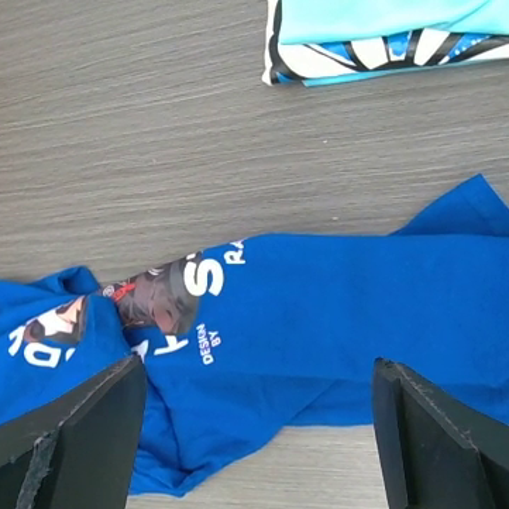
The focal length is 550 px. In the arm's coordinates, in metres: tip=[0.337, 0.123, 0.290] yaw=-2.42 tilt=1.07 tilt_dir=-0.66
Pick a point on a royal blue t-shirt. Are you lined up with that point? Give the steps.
Royal blue t-shirt: pixel (258, 334)
Spot straight below the gripper: (388, 390)
Offset right in the image ~ -0.088 m
Offset up in the image ~ 0.040 m
Image right, in the arm's axes = (cos(yaw), sin(yaw)) = (cos(-2.42), sin(-2.42)) = (-0.751, -0.661)
Image up, in the arm's axes = (-sin(yaw), cos(yaw)) = (0.661, -0.751)
Move = offset right * image right + offset up * image up = -0.088 * (-0.751, -0.661) + 0.040 * (0.661, -0.751) = (0.093, 0.028) m
Goal = tip + move = (0.337, 0.123) + (0.093, 0.028) = (0.430, 0.151) m
Distance to move = sqrt(0.093**2 + 0.028**2) = 0.097 m
Lined up (within 0.02 m)? 0.097 >= 0.02, so no
